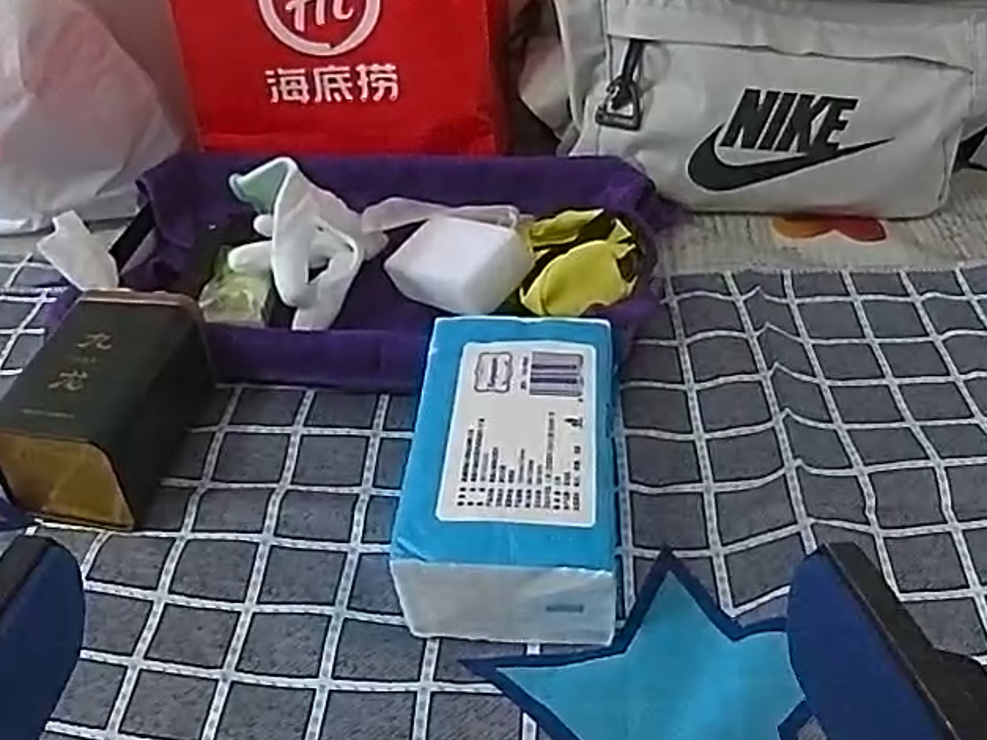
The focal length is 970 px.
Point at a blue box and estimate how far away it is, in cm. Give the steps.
Position in the image: (509, 490)
Opposite edges: (403, 480), (617, 480)
Apparent span = 617 - 403 = 214 px
Real span ≈ 9.1 cm
Distance from the camera = focal length * real span / apparent span = 970 * 9.1 / 214 = 41.2 cm
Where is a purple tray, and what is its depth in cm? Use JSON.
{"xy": [378, 340], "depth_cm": 52.3}
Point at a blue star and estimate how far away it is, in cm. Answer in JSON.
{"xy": [683, 717], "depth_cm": 35.4}
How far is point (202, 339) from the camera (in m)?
0.532
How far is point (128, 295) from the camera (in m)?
0.530
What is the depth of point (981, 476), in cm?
43.8
